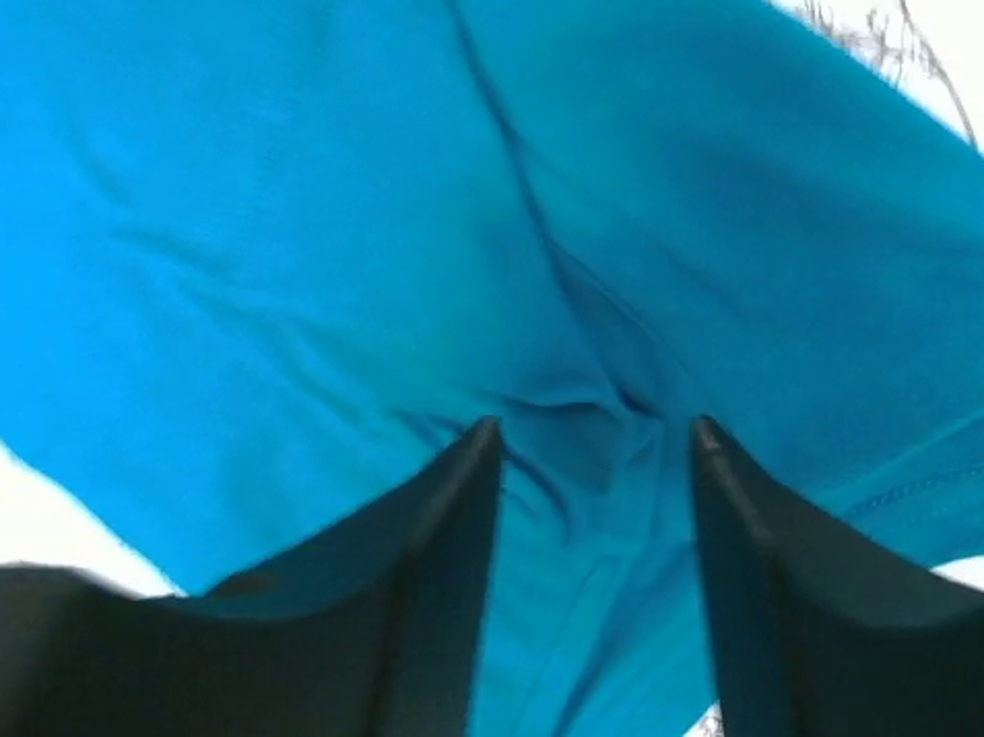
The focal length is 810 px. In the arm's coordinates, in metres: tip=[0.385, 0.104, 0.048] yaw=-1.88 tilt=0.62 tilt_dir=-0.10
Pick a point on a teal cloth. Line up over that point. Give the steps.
Teal cloth: pixel (359, 139)
Going straight down, the gripper lands at: (616, 379)
Offset right in the image ≈ -0.055 m
Offset up in the image ≈ 0.052 m
Image right, in the arm's axes = (cos(yaw), sin(yaw)) = (cos(-1.88), sin(-1.88)) = (-0.304, -0.953)
Image up, in the arm's axes = (-sin(yaw), cos(yaw)) = (0.953, -0.304)
Move = offset right × image right + offset up × image up = -0.055 × (-0.304, -0.953) + 0.052 × (0.953, -0.304) = (0.066, 0.037) m
Target = tip + move = (0.385, 0.104) + (0.066, 0.037) = (0.451, 0.141) m
Distance to move = √(0.066² + 0.037²) = 0.076 m
Already lined up (within 0.02 m)? 0.076 ≥ 0.02, so no
